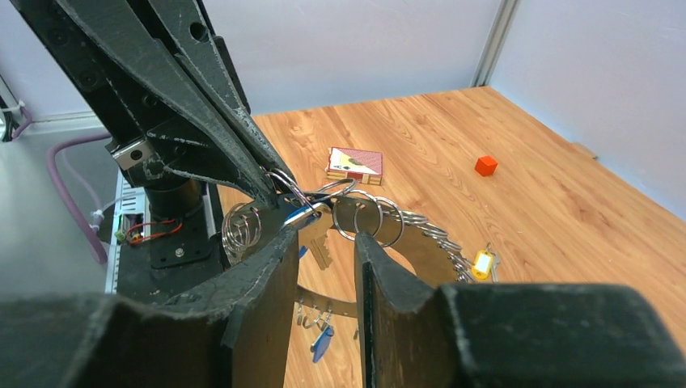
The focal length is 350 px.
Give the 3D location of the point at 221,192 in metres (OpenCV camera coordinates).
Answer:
(-0.180, 0.001, 0.528)

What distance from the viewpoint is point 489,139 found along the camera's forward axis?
704mm

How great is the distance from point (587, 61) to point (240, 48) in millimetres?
678

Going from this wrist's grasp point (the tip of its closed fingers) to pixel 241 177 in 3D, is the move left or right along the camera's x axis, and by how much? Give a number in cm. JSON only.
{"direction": "left", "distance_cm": 4.0}

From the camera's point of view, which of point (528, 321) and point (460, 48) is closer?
point (528, 321)

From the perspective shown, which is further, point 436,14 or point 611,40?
point 436,14

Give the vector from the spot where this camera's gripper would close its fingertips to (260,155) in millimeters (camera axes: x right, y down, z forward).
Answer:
(-28, -34, 0)

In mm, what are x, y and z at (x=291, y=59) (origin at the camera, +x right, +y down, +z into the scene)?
(-99, -276, 720)

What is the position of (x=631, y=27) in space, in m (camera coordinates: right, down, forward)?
(0.508, -0.286, 0.599)

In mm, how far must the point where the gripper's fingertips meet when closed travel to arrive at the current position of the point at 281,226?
29

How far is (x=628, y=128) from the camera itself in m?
0.632

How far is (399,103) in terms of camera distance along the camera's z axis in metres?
0.780

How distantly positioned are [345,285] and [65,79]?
599 millimetres

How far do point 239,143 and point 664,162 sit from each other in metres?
0.748

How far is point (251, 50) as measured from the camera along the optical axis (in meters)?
0.680

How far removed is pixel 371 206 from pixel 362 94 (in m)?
0.723

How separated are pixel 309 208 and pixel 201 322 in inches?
4.16

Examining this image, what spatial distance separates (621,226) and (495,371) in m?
0.677

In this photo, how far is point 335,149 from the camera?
0.599 meters

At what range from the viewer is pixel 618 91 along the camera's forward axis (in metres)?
0.635

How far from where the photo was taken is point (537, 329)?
0.103 feet

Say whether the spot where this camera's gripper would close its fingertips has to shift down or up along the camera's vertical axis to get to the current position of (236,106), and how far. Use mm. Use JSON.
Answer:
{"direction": "up", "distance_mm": 55}

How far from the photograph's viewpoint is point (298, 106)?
79.7 centimetres

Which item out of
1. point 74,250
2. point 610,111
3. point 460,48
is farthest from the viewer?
point 460,48

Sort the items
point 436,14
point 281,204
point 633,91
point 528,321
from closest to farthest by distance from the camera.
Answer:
point 528,321 < point 281,204 < point 633,91 < point 436,14

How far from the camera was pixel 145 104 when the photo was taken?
6.46 inches

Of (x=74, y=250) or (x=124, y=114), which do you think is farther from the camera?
(x=74, y=250)
